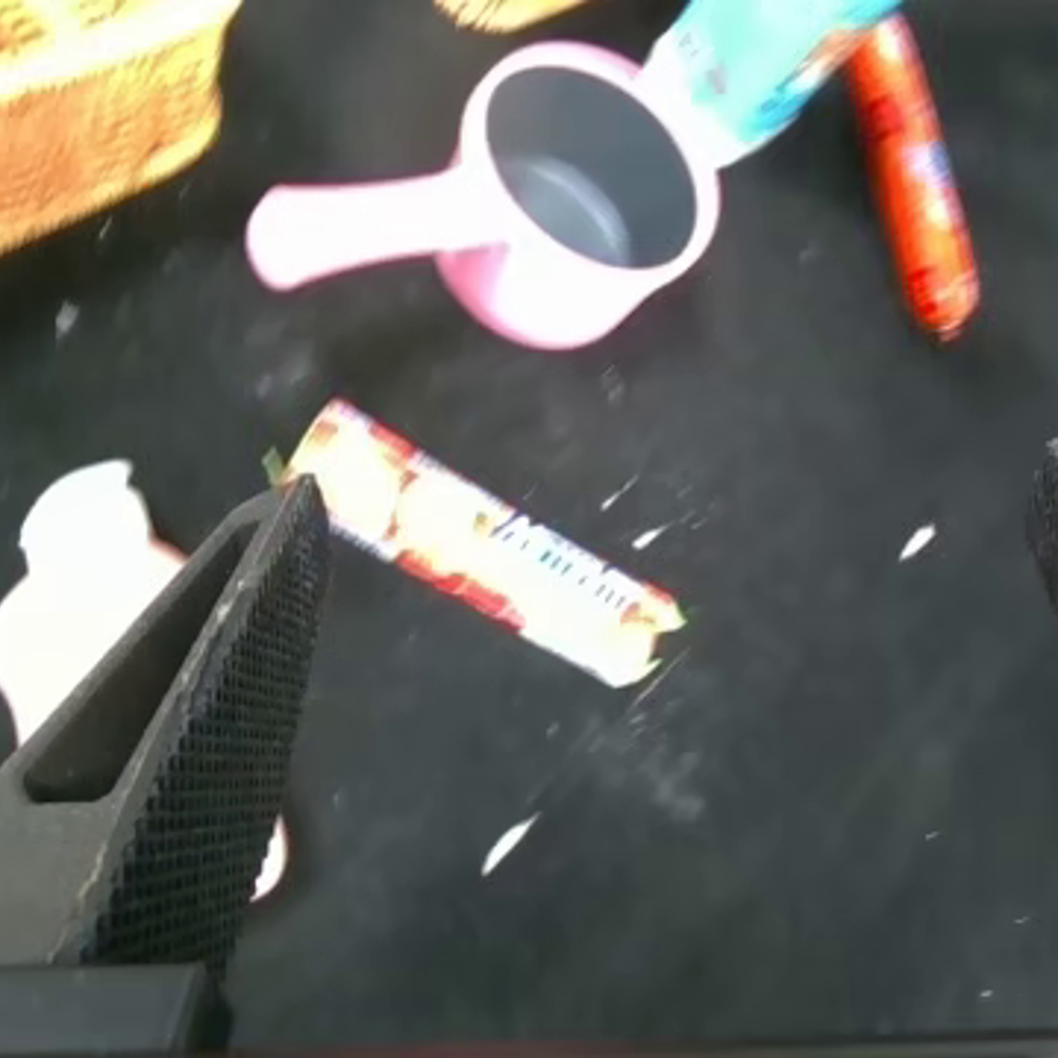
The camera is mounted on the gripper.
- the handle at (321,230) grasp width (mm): 22
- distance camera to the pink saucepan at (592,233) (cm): 35.9
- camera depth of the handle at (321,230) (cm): 24.8
